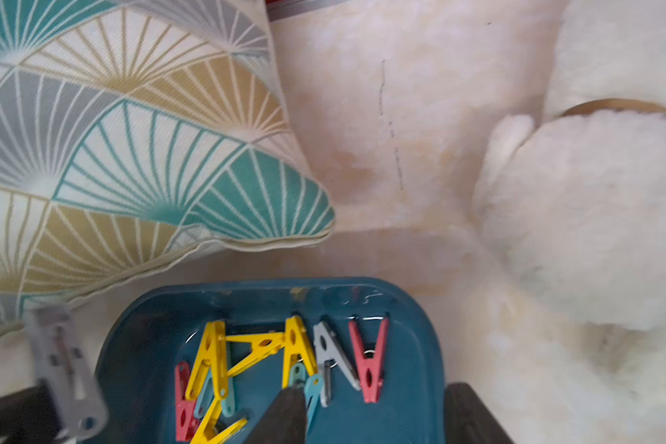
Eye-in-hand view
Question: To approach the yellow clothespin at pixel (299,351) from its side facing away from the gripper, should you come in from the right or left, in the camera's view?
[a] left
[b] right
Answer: [a] left

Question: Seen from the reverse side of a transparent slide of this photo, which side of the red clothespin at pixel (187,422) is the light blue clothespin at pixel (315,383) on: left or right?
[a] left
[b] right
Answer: [a] left

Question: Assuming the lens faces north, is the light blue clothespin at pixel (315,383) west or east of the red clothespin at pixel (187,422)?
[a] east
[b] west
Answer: [a] east

